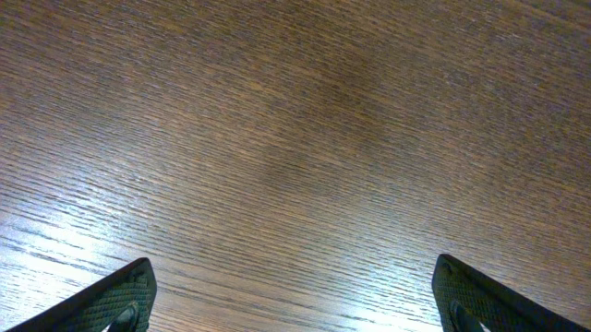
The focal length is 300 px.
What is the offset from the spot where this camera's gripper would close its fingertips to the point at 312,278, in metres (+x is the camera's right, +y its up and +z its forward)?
(0.008, -0.019, 0.047)

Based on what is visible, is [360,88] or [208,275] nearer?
[360,88]

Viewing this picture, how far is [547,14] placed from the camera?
108mm

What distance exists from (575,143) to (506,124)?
30 mm

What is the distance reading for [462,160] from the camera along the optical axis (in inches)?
4.89

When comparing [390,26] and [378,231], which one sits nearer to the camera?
[390,26]

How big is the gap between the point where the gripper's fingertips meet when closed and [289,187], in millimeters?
42

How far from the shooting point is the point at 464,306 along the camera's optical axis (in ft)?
0.257

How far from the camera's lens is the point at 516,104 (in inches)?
4.62

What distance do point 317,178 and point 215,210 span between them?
0.048 metres

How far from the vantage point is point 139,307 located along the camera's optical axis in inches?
3.39

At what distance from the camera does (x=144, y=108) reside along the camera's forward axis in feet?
0.399

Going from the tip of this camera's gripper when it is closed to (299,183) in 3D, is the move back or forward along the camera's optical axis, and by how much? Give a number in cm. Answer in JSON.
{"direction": "forward", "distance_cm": 3.4}

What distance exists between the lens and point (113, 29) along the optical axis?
11.3 cm

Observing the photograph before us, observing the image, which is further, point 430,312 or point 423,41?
point 430,312

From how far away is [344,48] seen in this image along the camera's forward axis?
11.3 cm

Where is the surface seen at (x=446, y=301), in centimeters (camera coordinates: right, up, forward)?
(4.4, -3.9, 8.6)

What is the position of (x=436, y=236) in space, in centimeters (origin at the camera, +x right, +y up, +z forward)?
(6.3, -3.1, 13.4)

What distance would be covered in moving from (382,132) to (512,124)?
0.052 metres

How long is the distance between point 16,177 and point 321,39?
0.145 m

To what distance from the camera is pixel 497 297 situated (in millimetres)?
69

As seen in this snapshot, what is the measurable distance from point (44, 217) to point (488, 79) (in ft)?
0.654

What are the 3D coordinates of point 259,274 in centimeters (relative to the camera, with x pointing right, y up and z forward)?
(-1.8, -5.1, 14.2)

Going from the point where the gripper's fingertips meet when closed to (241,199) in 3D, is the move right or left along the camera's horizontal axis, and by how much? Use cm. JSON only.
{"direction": "left", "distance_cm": 2.3}

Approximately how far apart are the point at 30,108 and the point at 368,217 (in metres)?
0.150
